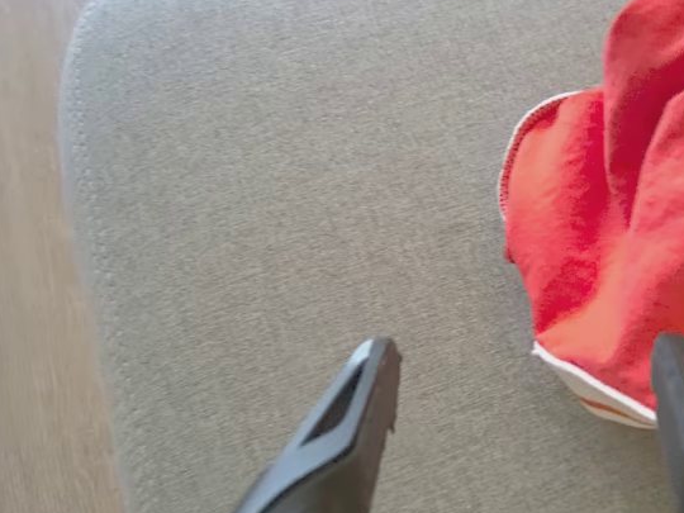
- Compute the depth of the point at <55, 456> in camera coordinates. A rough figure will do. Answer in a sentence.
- The camera is separated from the point at <55, 456> by 63 cm.
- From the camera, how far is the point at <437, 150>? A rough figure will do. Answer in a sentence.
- The range from the camera to the point at <437, 150> is 28 cm.
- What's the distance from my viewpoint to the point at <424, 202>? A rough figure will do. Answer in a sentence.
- Looking through the camera, the point at <424, 202> is about 27 cm away.
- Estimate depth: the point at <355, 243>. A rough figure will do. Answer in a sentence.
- The point at <355, 243> has a depth from the camera of 27 cm.
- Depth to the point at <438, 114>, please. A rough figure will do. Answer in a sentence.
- The depth of the point at <438, 114> is 28 cm.
